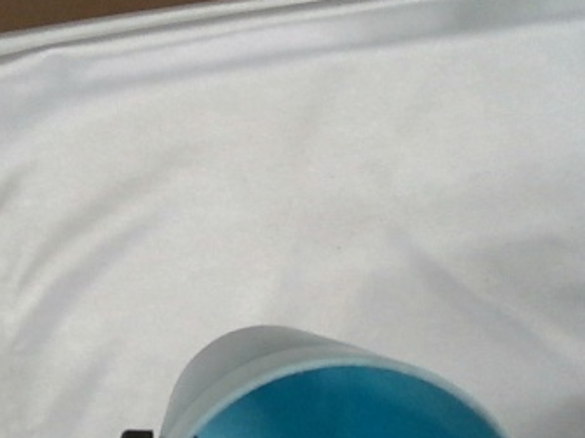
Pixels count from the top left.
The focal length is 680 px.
<question>Report the point-to-point distance between the point at column 378, row 281 and the point at column 416, row 42.
a. 0.32 m
b. 0.16 m</question>
<answer>b.</answer>
<question>From the camera, how far is the point at column 390, row 250?
a. 0.13 m
b. 0.24 m
c. 0.47 m</question>
<answer>c.</answer>
<question>What distance separates the point at column 48, row 65 from the camera?
a. 0.43 m
b. 0.70 m</question>
<answer>a.</answer>
<question>Could you estimate how far the point at column 152, row 51 is from the camera?
a. 0.44 m
b. 0.15 m
c. 0.26 m</question>
<answer>a.</answer>
<question>Tell me how far into the scene the point at column 378, row 281 sits, measured from the camera.
a. 0.78 m
b. 1.31 m
c. 0.47 m
d. 2.18 m</question>
<answer>c.</answer>
<question>What's the depth to the point at column 416, row 42?
a. 0.27 m
b. 0.47 m</question>
<answer>b.</answer>
<question>the depth at the point at column 61, row 353?
a. 1.77 m
b. 0.43 m
c. 0.21 m
d. 0.87 m</question>
<answer>b.</answer>
